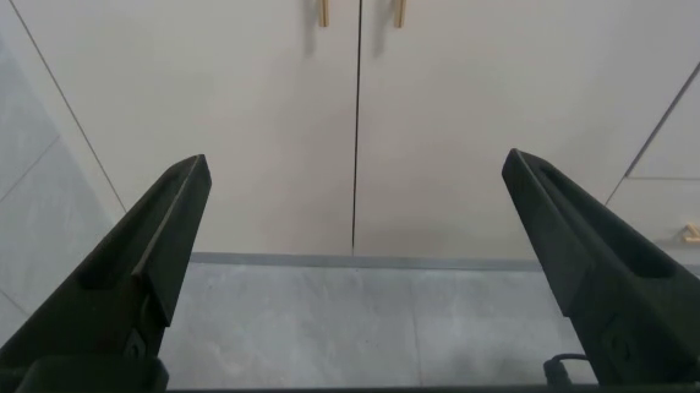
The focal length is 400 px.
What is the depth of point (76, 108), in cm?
53.5
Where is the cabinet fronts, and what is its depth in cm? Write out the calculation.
Pixel: (490, 82)
Endpoints: (361, 108), (666, 108)
Size in the image = 666 - 361 = 305 px
True size ≈ 37.7 cm
Distance = focal length · true size / size in the image = 400 · 37.7 / 305 = 49.4 cm
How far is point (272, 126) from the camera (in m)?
0.539
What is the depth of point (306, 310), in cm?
77.9
